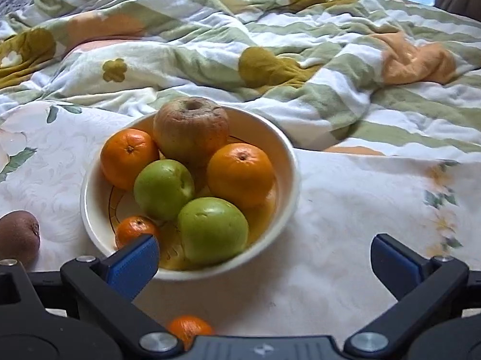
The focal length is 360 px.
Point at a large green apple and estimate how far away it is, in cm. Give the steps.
Position in the image: (213, 227)
Edges: (181, 236), (247, 222)
Size in the image = √((247 - 181)² + (236 - 222)²) = 67 px
Actual size ≈ 5.0 cm
Depth = focal length · actual size / size in the image = 360 · 5.0 / 67 = 26.9 cm
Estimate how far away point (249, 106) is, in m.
0.64
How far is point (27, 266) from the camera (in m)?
0.27
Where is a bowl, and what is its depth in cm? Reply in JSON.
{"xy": [103, 201], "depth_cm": 30.8}
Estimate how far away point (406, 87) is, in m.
0.75
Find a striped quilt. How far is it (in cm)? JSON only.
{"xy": [352, 71], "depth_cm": 69.5}
